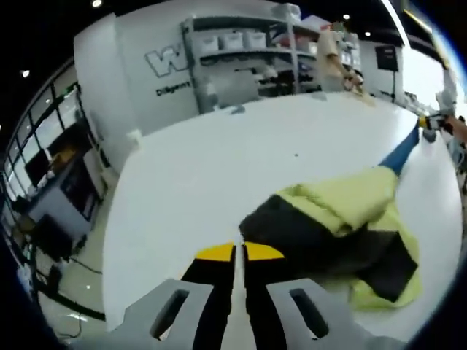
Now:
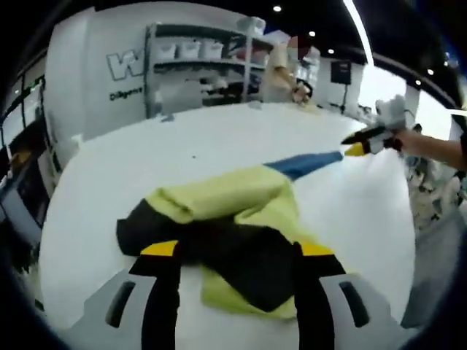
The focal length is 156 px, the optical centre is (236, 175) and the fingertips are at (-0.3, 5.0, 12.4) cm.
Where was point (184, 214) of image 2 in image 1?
[342, 226]
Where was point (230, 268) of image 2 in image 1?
[372, 271]
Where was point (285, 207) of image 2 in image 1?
[395, 211]
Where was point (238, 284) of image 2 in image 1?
[377, 283]
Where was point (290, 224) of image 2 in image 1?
[401, 228]
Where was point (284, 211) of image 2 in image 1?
[394, 215]
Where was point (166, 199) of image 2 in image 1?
[315, 203]
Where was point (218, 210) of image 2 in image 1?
[364, 218]
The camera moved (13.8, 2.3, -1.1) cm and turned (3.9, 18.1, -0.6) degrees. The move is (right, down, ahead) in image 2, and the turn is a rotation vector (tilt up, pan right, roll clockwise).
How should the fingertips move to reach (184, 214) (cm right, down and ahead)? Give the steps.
Same point in image 1: (342, 226)
Lens distortion: too large to triangulate
Estimated depth ~ 18.4 cm
Right of the camera ~ -6.5 cm
Down from the camera ~ 5.0 cm
From the fingertips = (right, down, depth) - fingertips = (-6.5, 5.0, 18.4) - (-0.3, 5.0, 12.4) = (-6.2, 0.0, 6.0) cm
Is that point where the fingertips would close? no
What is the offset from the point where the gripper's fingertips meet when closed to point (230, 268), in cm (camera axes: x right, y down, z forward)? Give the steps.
Same point in image 1: (372, 271)
Lens distortion: too large to triangulate
Estimated depth ~ 15.9 cm
Right of the camera ~ -0.7 cm
Down from the camera ~ 11.0 cm
From the fingertips = (right, down, depth) - fingertips = (-0.7, 11.0, 15.9) - (-0.3, 5.0, 12.4) = (-0.4, 6.0, 3.5) cm
Is that point where the fingertips would close? no
